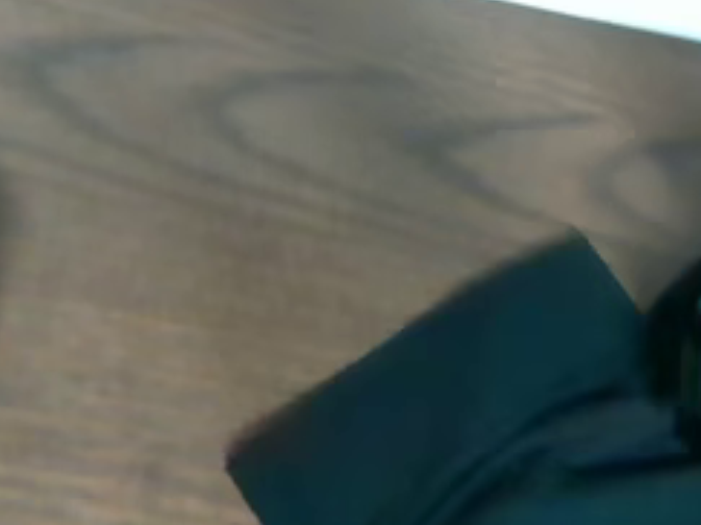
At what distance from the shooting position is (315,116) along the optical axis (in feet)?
1.551

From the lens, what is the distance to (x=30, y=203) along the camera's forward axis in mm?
428

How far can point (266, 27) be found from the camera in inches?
19.20

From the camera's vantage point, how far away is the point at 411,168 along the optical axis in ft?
1.549

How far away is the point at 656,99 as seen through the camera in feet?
1.701

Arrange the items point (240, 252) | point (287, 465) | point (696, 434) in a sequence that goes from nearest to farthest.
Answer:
point (696, 434) → point (287, 465) → point (240, 252)

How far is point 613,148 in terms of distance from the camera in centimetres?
50.0

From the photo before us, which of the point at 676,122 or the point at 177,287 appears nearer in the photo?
the point at 177,287

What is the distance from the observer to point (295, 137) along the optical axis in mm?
466

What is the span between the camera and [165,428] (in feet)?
1.314

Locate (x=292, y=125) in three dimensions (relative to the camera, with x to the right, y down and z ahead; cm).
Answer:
(-2.8, -6.8, 46.9)

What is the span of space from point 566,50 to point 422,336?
7.68 inches

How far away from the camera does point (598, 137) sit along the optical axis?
0.501 m

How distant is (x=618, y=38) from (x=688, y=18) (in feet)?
0.138

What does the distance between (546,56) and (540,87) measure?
0.86 inches

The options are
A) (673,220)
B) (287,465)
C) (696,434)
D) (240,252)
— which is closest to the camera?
(696,434)

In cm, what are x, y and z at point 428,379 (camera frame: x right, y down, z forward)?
(3.6, 5.3, 42.8)

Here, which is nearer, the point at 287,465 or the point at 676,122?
the point at 287,465

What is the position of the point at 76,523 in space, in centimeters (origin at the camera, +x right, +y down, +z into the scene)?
(-10.9, 10.4, 38.0)

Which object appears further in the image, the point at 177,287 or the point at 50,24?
the point at 50,24

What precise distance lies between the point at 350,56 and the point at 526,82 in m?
0.097

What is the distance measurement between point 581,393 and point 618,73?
0.193 metres

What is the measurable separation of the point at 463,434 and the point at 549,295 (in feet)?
0.275
